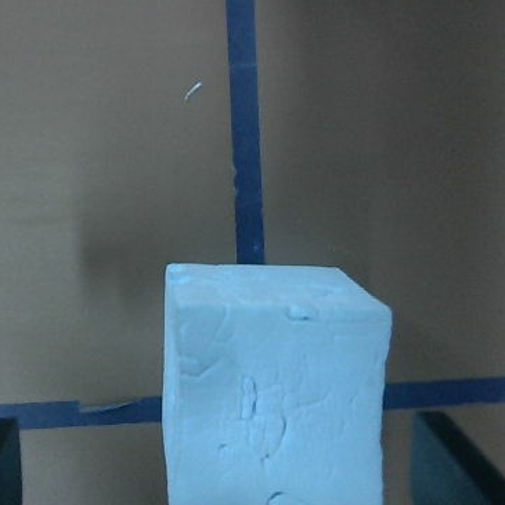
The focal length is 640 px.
In the left-right direction, the block seen at (276,349) is displaced from the claw by 0.7 inches to the right.
Along the gripper's pointing direction, the block seen at (276,349) lies ahead of the fingertips by 0.5 inches.
